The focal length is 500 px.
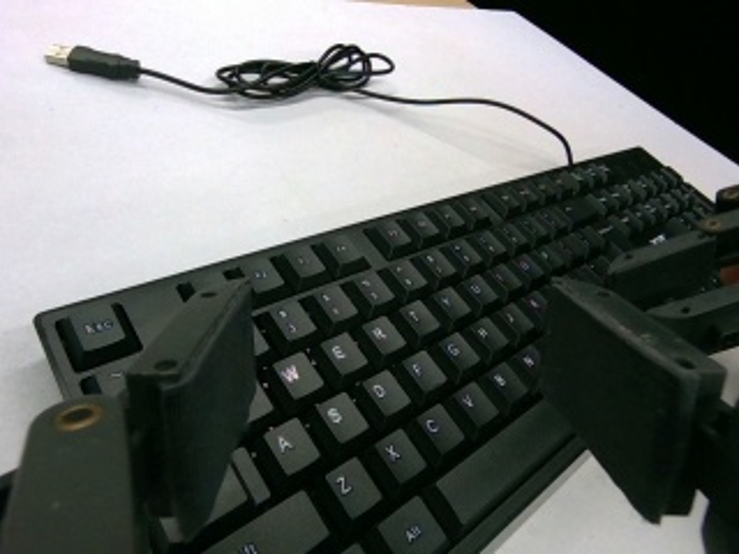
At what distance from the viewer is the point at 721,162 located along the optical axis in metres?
0.500

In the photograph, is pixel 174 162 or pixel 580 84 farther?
pixel 580 84

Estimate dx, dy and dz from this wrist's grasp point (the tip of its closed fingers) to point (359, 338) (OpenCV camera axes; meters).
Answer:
(-0.011, 0.015, 0.069)

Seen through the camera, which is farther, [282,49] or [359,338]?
[282,49]

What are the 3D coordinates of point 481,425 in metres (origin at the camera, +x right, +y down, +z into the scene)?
(0.038, 0.051, 0.173)

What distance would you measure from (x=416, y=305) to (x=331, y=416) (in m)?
0.062

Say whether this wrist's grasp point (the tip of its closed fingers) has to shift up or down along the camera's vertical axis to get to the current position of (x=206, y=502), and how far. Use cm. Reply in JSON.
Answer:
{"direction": "down", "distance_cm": 2.9}

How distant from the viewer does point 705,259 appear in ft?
0.641

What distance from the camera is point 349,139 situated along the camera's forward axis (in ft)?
1.013

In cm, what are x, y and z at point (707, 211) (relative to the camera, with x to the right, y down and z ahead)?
(24.3, -4.7, 36.2)

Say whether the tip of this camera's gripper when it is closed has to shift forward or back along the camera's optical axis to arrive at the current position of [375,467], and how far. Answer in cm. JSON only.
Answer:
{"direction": "forward", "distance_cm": 3.9}

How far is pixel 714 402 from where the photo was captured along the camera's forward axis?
2.70 inches

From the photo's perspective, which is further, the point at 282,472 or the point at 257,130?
the point at 257,130

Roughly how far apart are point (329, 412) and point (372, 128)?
220 mm

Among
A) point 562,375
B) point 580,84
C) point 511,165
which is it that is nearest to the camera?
point 562,375

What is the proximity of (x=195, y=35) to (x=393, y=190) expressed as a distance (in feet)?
0.589

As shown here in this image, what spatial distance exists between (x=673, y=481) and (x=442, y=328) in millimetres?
127

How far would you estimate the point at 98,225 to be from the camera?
0.202m

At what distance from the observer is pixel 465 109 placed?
1.278ft

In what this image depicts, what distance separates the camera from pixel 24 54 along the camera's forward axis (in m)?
0.262

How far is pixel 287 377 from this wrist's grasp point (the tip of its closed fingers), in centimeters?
6.2

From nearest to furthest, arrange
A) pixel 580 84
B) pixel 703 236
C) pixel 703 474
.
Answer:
pixel 703 474
pixel 703 236
pixel 580 84

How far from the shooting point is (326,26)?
414 mm

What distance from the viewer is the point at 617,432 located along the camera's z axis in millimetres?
80

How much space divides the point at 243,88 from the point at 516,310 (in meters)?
0.199

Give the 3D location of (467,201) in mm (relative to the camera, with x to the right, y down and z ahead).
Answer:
(50, -39, 260)

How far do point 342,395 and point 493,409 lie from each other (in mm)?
56
